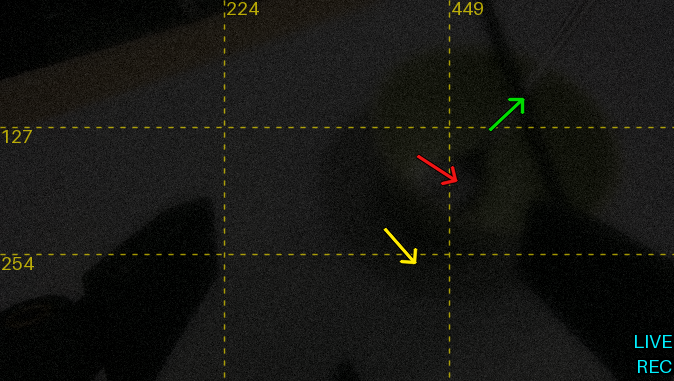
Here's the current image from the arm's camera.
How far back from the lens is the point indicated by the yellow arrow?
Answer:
202 mm
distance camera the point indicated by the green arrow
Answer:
176 mm
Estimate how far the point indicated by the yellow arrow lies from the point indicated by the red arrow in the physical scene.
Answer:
53 mm
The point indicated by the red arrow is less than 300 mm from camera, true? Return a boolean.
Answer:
true
